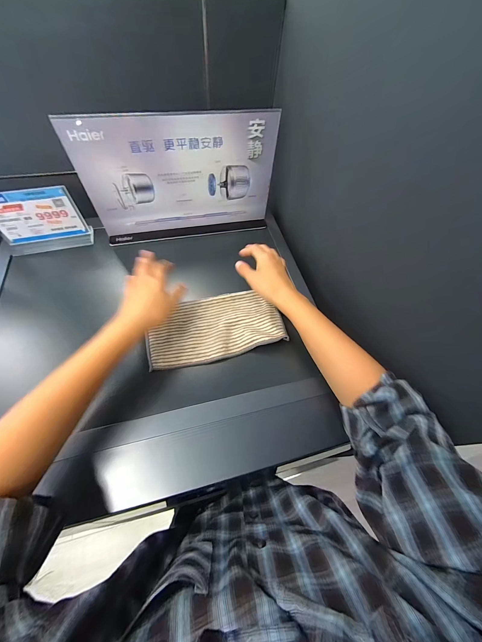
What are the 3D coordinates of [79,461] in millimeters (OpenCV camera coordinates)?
(-204, 177, 307)

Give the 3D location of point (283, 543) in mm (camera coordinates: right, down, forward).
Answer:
(44, 227, 247)

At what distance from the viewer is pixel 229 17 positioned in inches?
16.65

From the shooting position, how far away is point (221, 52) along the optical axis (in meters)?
0.461

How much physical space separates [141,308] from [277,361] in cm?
24.1

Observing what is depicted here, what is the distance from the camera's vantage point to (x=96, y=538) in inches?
19.81

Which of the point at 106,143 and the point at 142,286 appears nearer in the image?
the point at 142,286

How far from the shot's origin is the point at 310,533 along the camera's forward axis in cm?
25.3

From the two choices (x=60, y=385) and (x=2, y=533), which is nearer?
(x=2, y=533)

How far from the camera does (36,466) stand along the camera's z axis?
247mm

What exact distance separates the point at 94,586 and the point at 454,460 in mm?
336

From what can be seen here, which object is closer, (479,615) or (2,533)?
(479,615)

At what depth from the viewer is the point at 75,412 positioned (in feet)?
0.929

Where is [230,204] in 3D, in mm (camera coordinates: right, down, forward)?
(-22, -256, 535)

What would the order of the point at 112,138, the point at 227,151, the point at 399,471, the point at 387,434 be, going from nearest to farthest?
1. the point at 399,471
2. the point at 387,434
3. the point at 112,138
4. the point at 227,151

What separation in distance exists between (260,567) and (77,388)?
25.7 centimetres

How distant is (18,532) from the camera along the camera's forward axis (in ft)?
0.669

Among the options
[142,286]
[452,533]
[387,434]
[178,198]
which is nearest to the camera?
[452,533]

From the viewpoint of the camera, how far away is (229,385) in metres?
0.430

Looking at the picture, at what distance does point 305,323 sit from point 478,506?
0.787 feet

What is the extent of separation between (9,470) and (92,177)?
44.3 cm

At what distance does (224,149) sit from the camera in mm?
437

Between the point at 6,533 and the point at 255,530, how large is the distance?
0.230 meters
